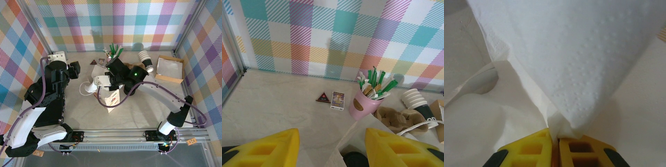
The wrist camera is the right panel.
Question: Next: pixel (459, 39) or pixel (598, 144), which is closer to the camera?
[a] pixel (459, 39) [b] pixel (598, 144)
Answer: [b]

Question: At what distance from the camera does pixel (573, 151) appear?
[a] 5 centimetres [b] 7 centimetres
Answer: [b]

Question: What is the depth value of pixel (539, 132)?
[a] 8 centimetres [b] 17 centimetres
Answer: [a]

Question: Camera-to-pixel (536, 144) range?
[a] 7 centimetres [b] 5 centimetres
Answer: [a]

